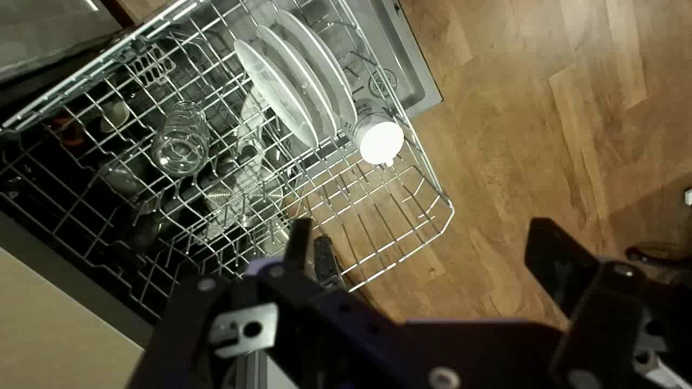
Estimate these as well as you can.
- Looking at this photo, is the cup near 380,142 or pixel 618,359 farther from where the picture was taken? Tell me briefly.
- The cup near 380,142 is farther.
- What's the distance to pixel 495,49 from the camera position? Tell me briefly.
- It's 53.2 inches away.
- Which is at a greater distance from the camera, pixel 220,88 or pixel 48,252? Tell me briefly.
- My answer is pixel 220,88.
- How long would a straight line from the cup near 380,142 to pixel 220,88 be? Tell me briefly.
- That's roughly 11.7 inches.
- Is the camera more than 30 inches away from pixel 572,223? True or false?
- true
